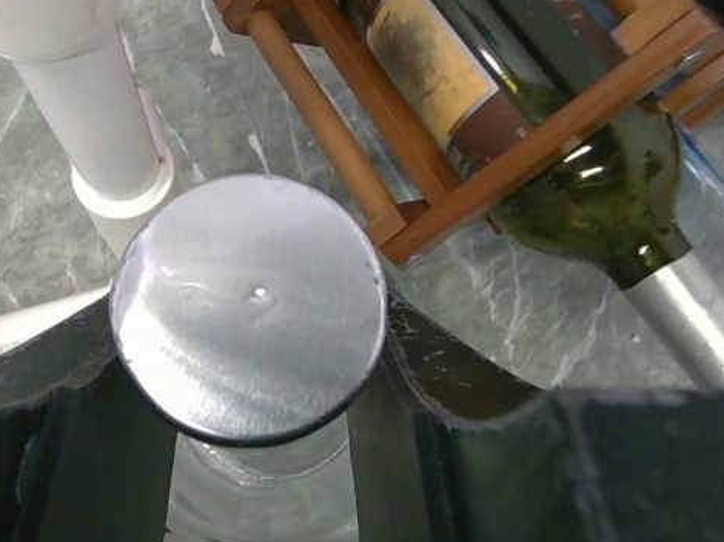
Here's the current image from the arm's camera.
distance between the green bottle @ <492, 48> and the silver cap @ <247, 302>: 19 centimetres.
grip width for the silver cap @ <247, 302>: 3 centimetres.
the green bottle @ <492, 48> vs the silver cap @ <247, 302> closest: The silver cap.
